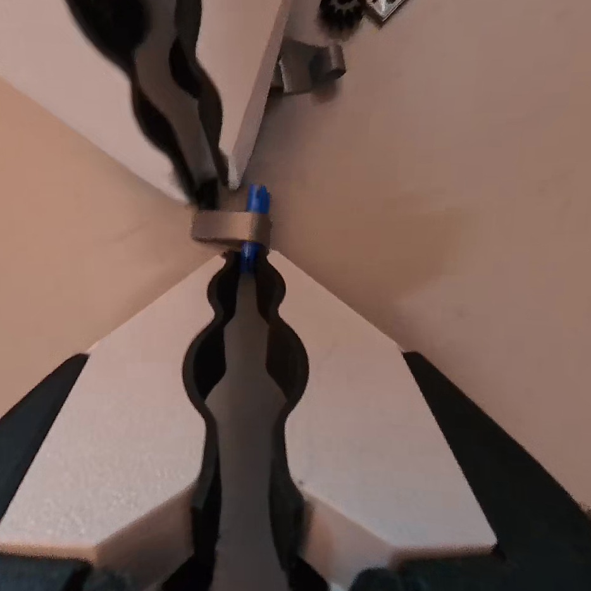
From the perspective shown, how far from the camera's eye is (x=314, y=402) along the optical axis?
0.084m

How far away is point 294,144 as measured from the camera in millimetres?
156

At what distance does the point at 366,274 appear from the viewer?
157mm

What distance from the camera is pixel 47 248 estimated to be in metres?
0.152

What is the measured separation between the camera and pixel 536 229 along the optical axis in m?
0.159

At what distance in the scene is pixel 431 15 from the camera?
0.159 meters

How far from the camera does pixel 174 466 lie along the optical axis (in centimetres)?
7.1

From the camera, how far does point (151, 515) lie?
6.4 centimetres

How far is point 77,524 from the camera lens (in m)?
0.062

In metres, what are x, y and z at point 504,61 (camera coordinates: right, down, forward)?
(0.060, -0.068, 0.160)

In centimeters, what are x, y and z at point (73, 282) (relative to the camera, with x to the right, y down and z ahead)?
(-7.0, -0.4, 15.2)
